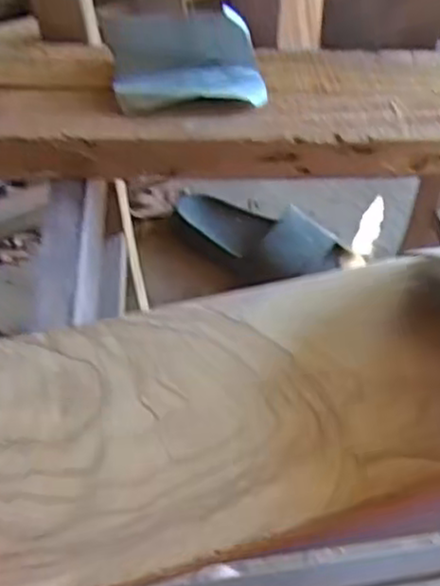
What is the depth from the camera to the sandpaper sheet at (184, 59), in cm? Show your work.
Opposite edges: (112, 84), (262, 77)
True size across the line of sight ≈ 9.2 cm
Size in pixels = √((262 − 112)² + (84 − 77)²) = 150 px
Focal length ≈ 710 px
Distance from the camera = focal length × true size ÷ size in pixels = 710 × 9.2 ÷ 150 = 43.5 cm
